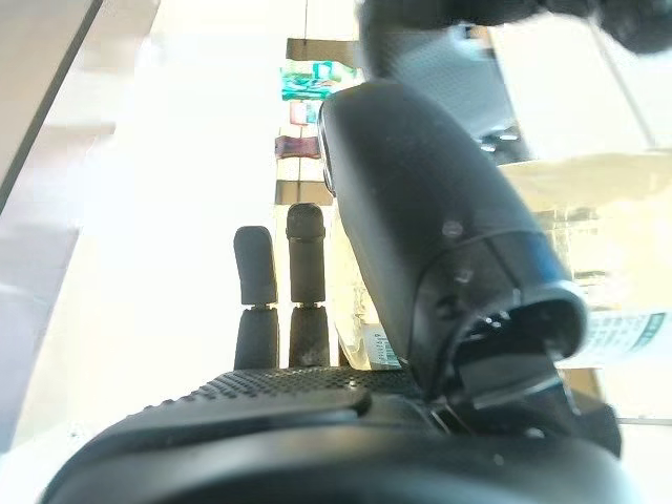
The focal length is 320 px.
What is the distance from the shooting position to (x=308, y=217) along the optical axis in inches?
4.96

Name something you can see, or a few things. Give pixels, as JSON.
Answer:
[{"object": "bottle", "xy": [604, 285]}]
